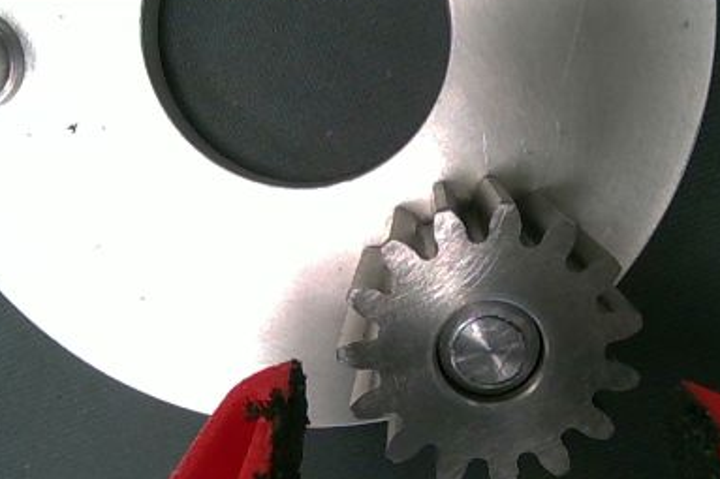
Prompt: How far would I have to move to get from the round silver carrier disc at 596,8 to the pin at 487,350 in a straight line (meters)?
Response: 0.058 metres.

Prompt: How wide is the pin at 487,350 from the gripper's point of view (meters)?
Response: 0.014 metres.

